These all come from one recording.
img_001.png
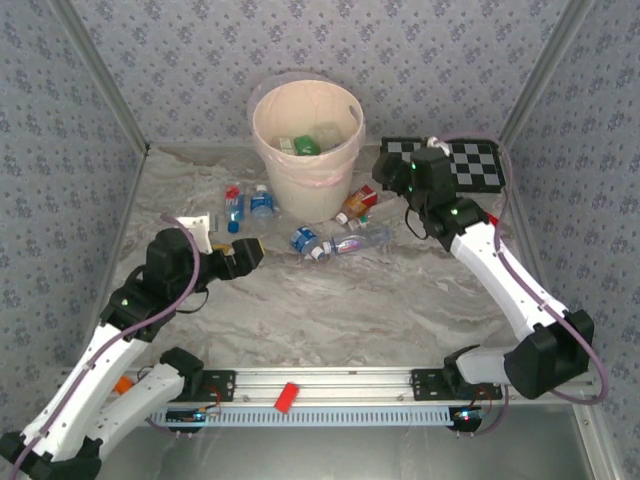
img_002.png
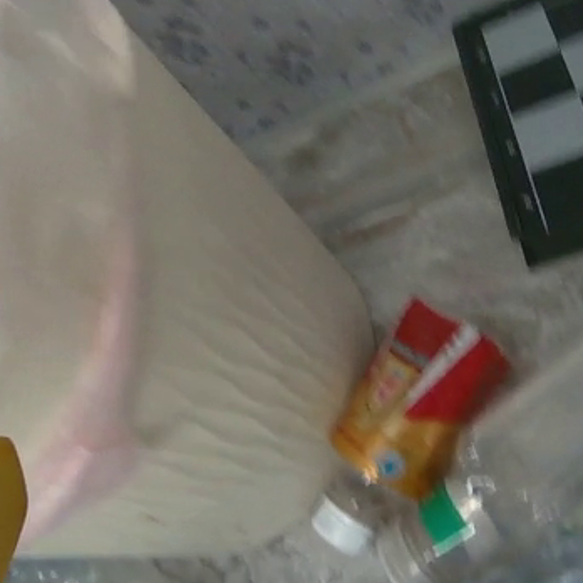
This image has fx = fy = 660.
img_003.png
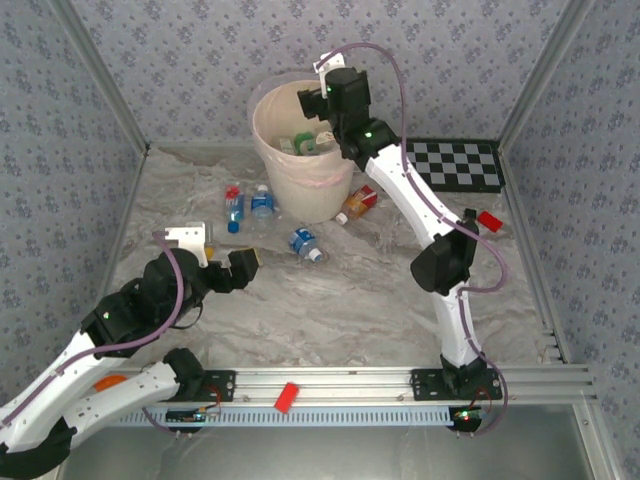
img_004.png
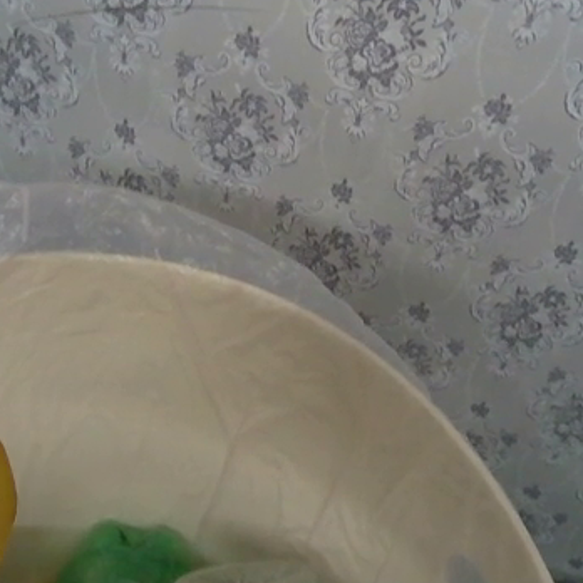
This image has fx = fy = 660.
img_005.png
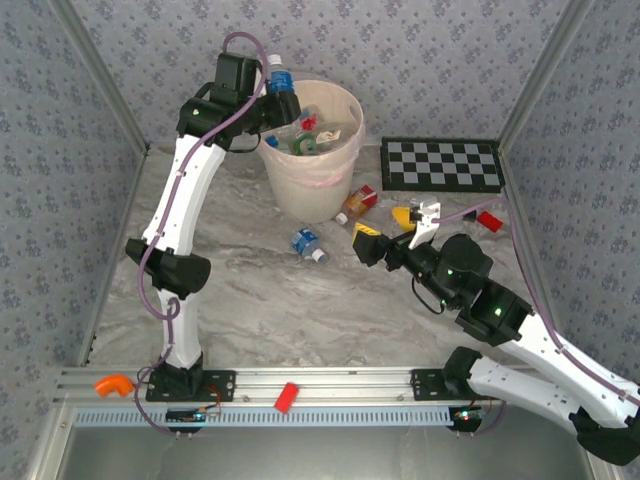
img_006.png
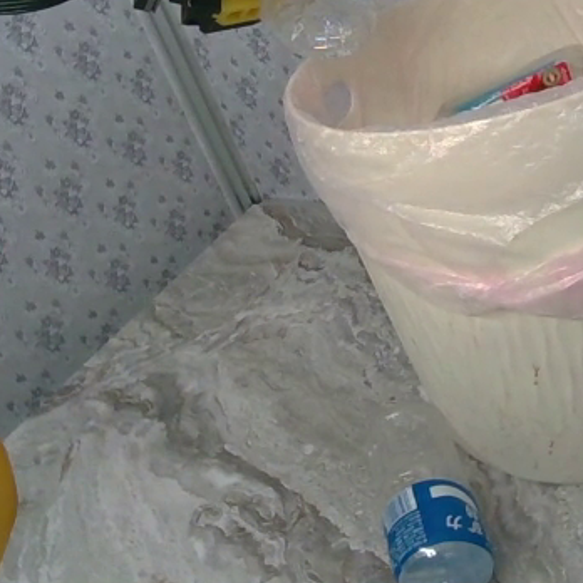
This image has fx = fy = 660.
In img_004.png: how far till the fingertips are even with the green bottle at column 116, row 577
12.9 cm along the approach axis.
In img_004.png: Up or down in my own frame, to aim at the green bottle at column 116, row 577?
I'd say down.
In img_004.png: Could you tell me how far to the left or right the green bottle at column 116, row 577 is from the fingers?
Close to 9.7 cm to the left.
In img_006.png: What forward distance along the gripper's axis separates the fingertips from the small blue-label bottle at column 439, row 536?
The small blue-label bottle at column 439, row 536: 20.2 cm.
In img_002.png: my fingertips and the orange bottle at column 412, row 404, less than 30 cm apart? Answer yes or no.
Yes.
